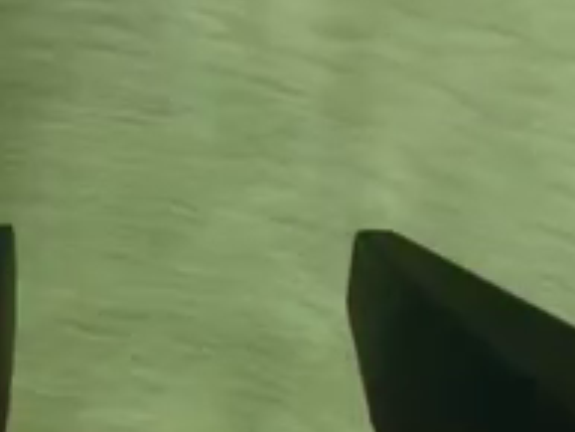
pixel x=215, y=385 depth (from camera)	16.0 cm
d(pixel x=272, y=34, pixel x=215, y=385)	6.0 cm
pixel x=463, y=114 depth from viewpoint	16.7 cm
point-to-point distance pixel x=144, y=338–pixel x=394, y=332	7.3 cm
